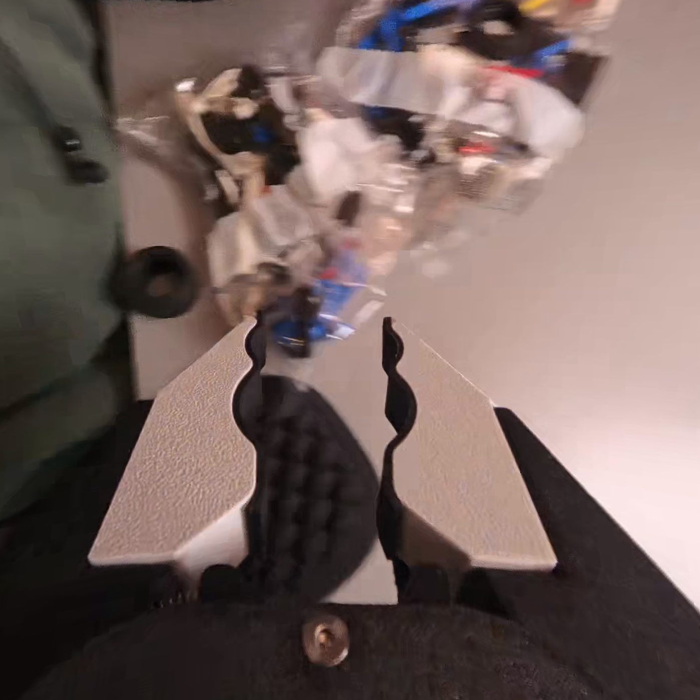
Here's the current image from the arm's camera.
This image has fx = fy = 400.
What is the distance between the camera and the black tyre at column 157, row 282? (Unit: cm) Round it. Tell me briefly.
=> It's roughly 27 cm from the lens.
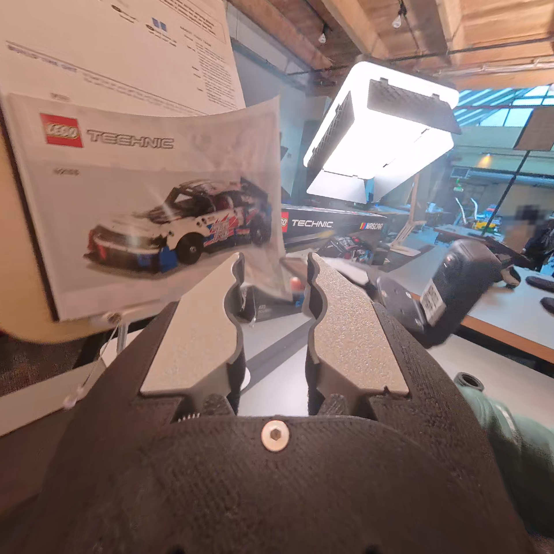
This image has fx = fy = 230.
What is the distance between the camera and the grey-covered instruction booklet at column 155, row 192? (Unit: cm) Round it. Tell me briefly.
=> It's roughly 26 cm from the lens.
